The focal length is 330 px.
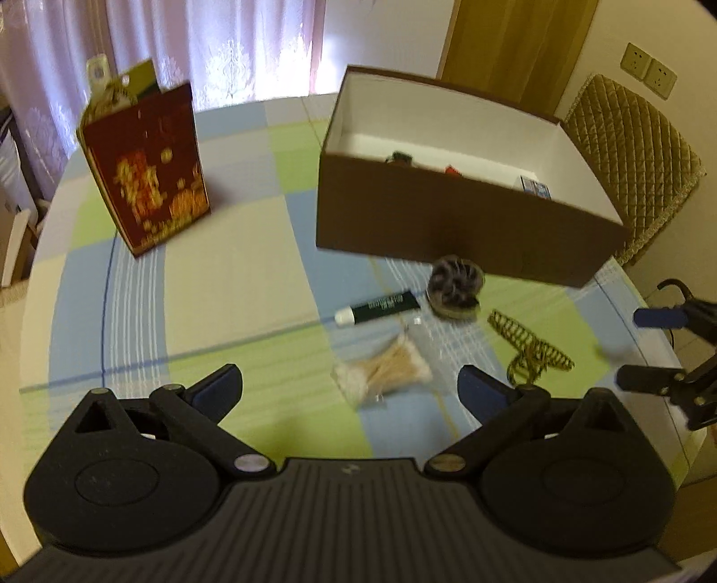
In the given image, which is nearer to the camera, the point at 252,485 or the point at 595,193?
the point at 252,485

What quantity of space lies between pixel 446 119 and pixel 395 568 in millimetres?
520

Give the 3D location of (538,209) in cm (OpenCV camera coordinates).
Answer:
(17.5, -7.2, 26.9)

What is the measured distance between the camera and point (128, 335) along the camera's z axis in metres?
0.27

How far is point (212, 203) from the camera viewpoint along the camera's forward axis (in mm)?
374

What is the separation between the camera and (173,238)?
0.34 metres

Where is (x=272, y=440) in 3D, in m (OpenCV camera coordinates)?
(-0.062, 0.121, 0.238)

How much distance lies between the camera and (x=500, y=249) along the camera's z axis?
0.32 m

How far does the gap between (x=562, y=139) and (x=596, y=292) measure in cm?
23.9

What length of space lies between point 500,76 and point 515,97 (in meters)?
0.11

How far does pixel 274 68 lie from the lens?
120.3cm

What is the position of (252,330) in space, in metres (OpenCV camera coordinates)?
(-0.088, 0.040, 0.291)

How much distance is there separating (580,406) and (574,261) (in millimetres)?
313

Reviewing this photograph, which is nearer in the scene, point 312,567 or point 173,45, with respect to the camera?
point 312,567

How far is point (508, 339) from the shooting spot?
0.31m

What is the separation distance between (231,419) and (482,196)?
11.13 inches

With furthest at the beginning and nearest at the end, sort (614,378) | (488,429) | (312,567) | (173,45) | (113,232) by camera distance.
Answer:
(173,45)
(113,232)
(614,378)
(488,429)
(312,567)

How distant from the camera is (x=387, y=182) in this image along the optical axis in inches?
10.63

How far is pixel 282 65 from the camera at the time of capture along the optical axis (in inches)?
47.34

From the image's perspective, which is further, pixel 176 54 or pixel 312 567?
pixel 176 54

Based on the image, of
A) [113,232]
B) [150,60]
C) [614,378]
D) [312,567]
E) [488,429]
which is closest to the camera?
[312,567]

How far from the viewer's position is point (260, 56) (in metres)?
1.13

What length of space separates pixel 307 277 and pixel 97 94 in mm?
269
